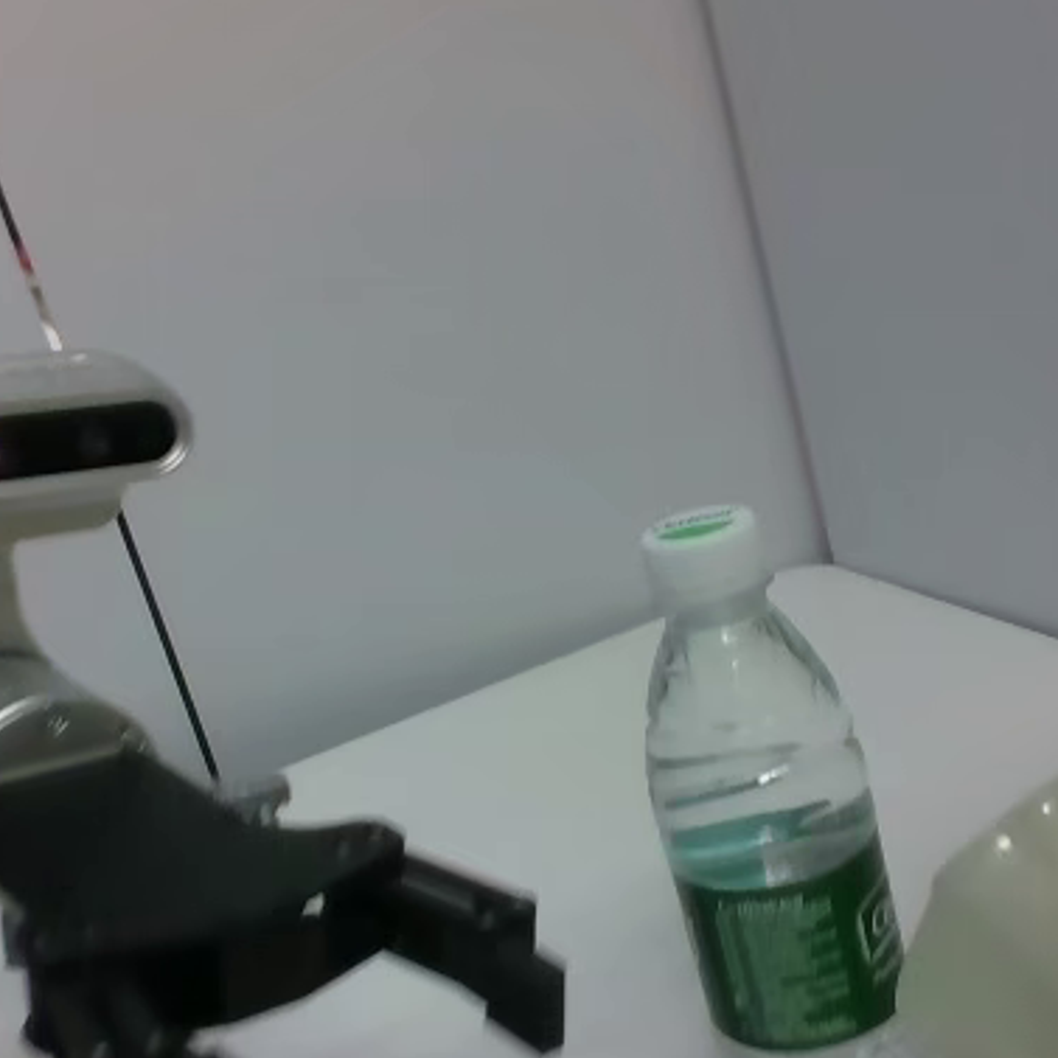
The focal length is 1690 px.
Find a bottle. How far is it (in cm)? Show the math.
Position in the image: (753, 759)
Opposite edges: (665, 843), (867, 792)
Apparent size = √((867 − 665)² + (843 − 792)²) = 208 px
Actual size ≈ 5.7 cm
Depth = focal length × actual size / apparent size = 1690 × 5.7 / 208 = 46.3 cm
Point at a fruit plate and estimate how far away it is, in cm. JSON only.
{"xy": [1042, 963], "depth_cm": 48.7}
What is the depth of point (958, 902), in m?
0.48
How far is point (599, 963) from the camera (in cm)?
60.6
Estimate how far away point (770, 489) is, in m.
0.92
